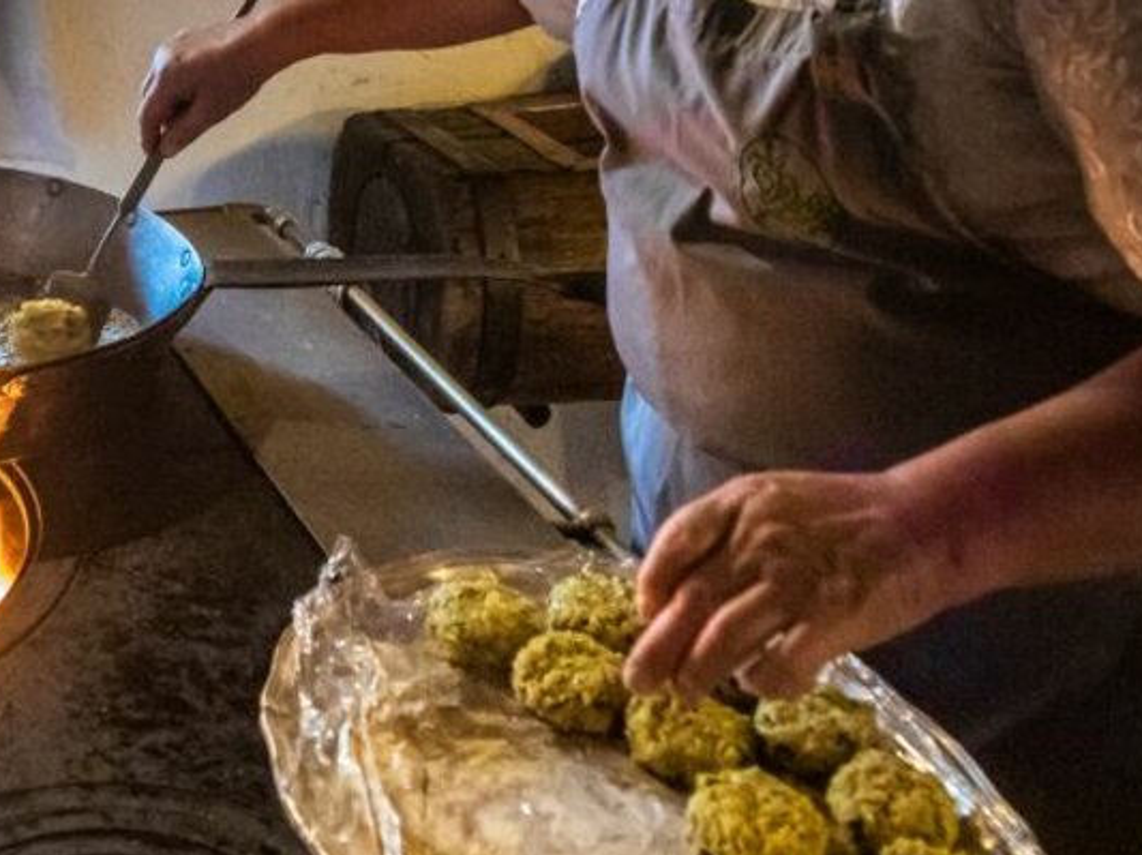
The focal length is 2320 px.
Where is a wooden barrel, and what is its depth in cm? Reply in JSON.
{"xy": [487, 217], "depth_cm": 157.9}
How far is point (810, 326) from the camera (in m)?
1.020
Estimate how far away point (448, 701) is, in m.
0.916
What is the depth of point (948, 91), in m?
0.927
